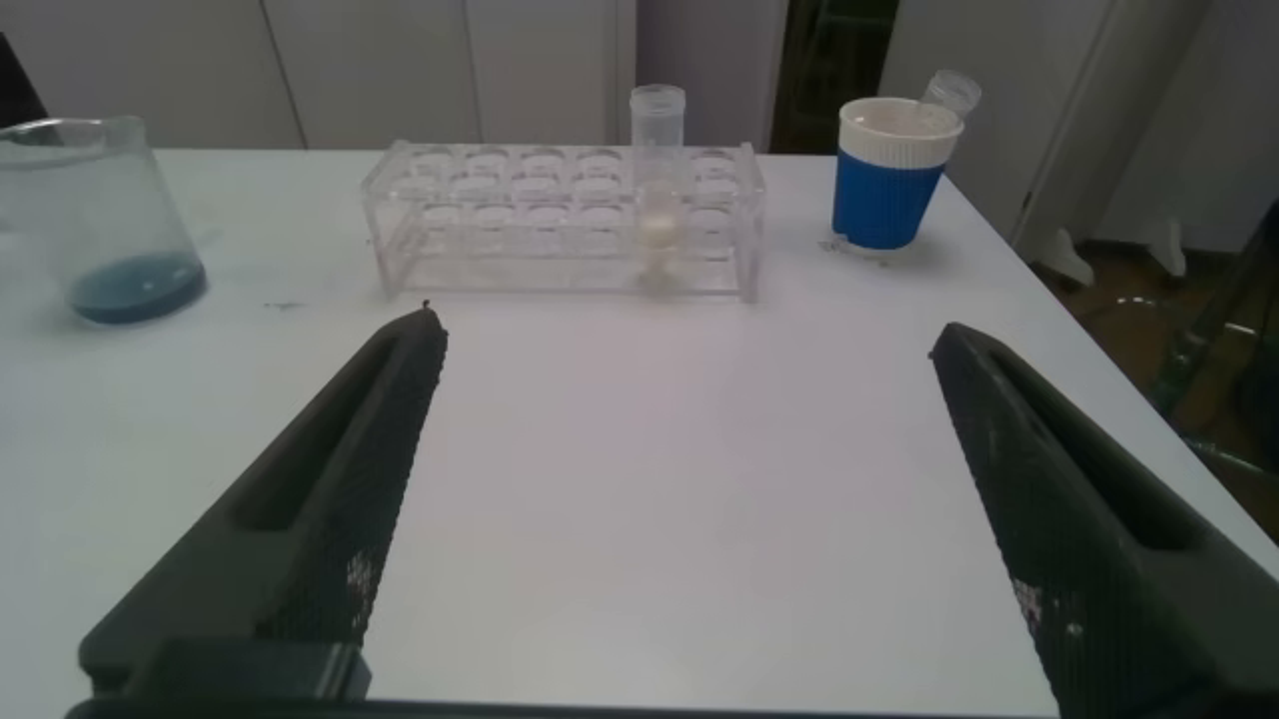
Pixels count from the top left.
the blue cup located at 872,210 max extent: 10.4 centimeters
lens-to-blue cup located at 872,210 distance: 43.8 centimeters
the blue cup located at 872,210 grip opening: 6.3 centimeters
